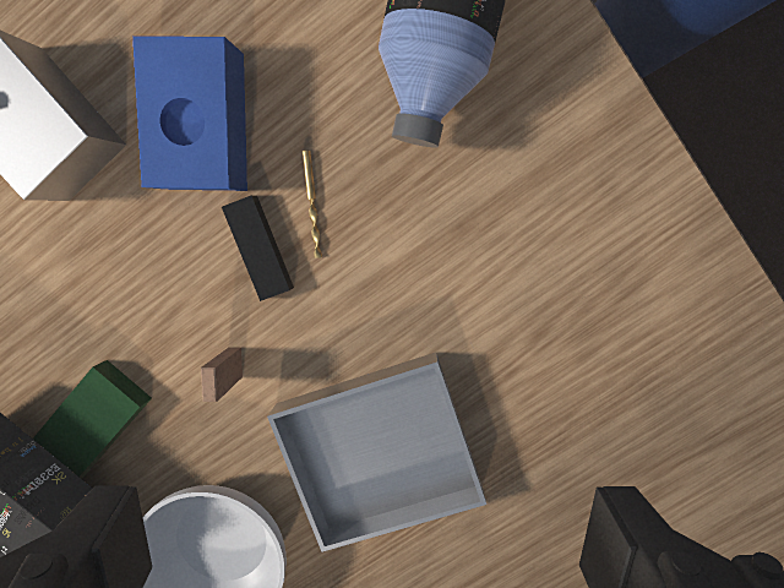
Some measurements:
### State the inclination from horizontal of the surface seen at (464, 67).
51°

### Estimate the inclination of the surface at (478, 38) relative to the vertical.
47°

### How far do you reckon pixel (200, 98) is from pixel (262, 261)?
110 mm

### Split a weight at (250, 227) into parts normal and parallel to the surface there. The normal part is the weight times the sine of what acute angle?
90°

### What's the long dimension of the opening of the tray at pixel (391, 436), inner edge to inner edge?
120 mm

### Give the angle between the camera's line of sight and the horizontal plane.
80°

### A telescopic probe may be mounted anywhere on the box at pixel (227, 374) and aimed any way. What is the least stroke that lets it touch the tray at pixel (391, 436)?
32 mm

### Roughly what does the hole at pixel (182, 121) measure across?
29 mm

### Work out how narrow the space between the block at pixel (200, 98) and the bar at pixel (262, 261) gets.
5 mm

